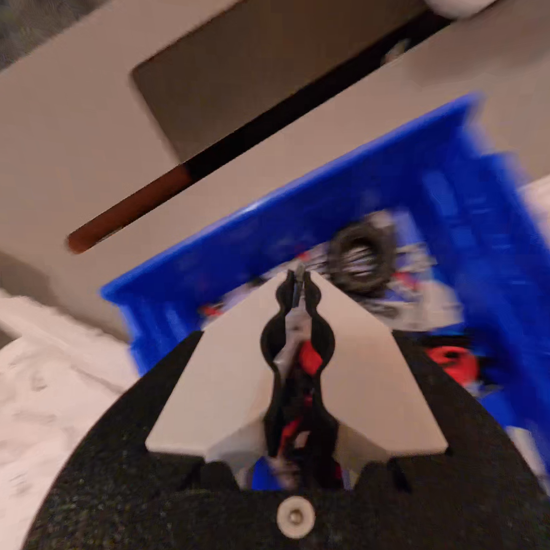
Which of point (x=90, y=294) and point (x=292, y=288) is at the greater distance from the camera? Answer in a sentence.
Out of point (x=90, y=294) and point (x=292, y=288), the one further from the camera is point (x=90, y=294).
Say whether point (x=503, y=131) sits closer to the lens than point (x=15, y=15) does. Yes or no?
yes
Point (x=340, y=237) closer than point (x=69, y=147)? Yes or no?
yes
How long would a straight line from point (x=340, y=237) to point (x=29, y=235) be in mm? Answer in a sentence.
Measured in 3D, the distance from point (x=340, y=237) to point (x=29, y=235) is 267 millimeters.
Find the depth of point (x=29, y=235). Report lengths in mm. Answer in a sentence.
From where the picture was taken, point (x=29, y=235) is about 289 millimeters away.
